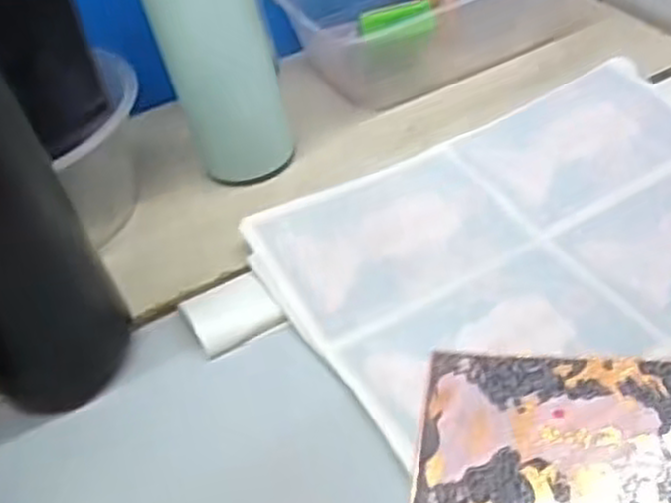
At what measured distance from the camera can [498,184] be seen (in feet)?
1.565

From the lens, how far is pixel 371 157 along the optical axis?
527 mm

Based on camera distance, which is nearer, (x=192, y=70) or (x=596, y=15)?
(x=192, y=70)

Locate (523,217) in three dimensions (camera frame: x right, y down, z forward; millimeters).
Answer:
(113, -20, 457)

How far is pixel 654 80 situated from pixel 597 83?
0.049 m

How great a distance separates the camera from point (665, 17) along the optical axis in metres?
0.598

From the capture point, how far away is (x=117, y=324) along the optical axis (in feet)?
1.390

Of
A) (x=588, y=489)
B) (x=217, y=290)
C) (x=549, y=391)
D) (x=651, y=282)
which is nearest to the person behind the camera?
(x=588, y=489)

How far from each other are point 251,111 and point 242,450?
208 mm

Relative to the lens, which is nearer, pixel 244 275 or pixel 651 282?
pixel 651 282

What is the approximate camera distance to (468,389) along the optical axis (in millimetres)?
372

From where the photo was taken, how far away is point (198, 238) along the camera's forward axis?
0.489 metres

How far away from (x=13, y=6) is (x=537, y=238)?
0.327m

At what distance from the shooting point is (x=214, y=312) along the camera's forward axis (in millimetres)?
432

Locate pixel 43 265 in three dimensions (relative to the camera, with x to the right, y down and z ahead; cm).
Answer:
(-13.8, 0.8, 38.2)

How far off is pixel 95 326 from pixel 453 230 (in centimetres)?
20.5

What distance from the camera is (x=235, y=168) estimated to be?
1.684 feet

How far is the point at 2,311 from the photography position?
378mm

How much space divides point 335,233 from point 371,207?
29 millimetres

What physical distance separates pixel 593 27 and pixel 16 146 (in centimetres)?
43.1

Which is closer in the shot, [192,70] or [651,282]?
[651,282]

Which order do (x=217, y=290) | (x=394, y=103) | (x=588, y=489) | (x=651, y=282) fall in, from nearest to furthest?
1. (x=588, y=489)
2. (x=651, y=282)
3. (x=217, y=290)
4. (x=394, y=103)

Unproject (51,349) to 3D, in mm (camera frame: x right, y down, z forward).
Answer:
(-141, 50, 397)
